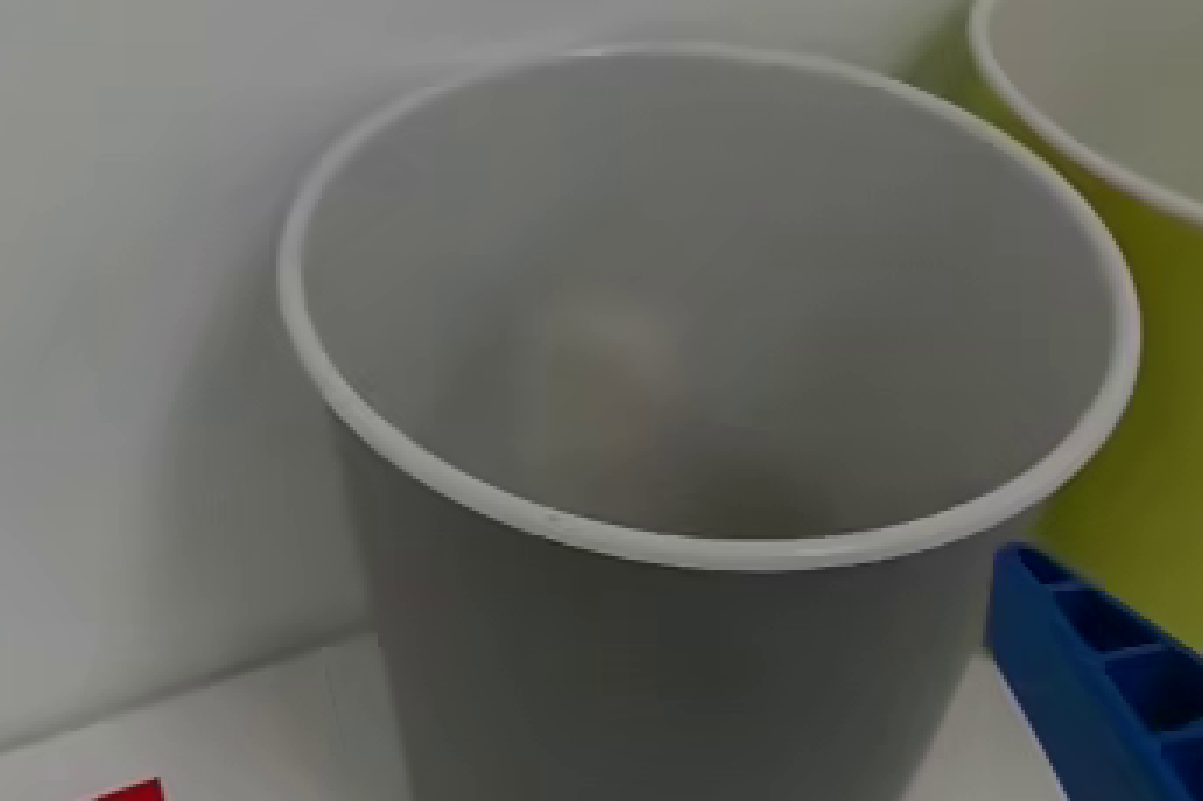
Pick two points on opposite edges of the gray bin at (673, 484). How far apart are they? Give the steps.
True size ≈ 19.0 cm
Edge pixels: (282, 275), (965, 659)
Apparent size = sqrt((965 - 282)^2 + (659 - 275)^2) = 784 px
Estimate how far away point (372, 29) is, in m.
0.398
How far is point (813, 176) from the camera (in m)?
0.429
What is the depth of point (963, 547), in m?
0.276
